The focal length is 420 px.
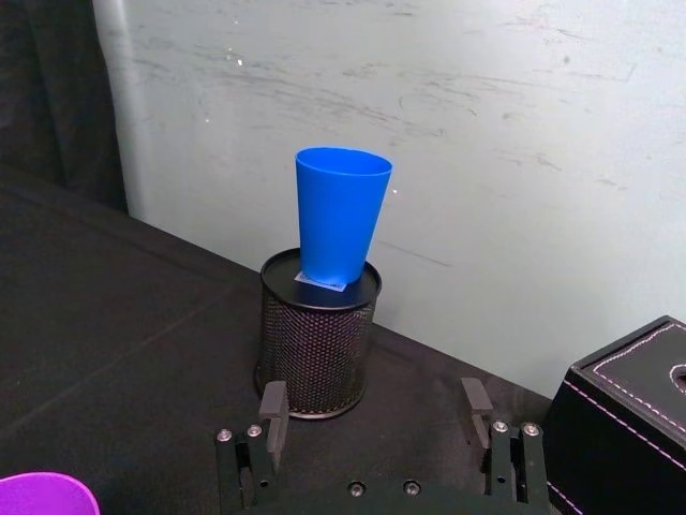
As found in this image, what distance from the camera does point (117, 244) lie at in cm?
49.2

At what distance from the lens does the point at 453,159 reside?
22.73 inches

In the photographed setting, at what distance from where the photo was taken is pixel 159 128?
0.885m

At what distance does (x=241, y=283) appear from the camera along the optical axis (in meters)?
0.448

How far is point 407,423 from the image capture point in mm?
310

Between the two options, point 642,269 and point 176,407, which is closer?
point 176,407

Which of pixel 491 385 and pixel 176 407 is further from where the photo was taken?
pixel 491 385

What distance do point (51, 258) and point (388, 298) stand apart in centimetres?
48.3

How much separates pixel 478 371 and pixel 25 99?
0.824 metres

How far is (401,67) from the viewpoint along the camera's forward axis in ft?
1.874

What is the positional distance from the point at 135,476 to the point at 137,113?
2.788ft

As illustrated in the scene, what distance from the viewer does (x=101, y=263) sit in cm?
45.1

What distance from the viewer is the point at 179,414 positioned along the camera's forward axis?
0.294 m

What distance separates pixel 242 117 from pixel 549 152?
508 millimetres

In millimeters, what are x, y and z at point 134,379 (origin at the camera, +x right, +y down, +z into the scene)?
(-157, 92, 317)

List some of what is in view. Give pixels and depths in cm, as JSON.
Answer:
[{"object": "blue cup", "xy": [340, 214], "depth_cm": 25.8}]

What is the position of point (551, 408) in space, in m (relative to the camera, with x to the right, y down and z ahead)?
(0.128, 0.091, 0.255)

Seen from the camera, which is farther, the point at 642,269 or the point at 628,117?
the point at 642,269
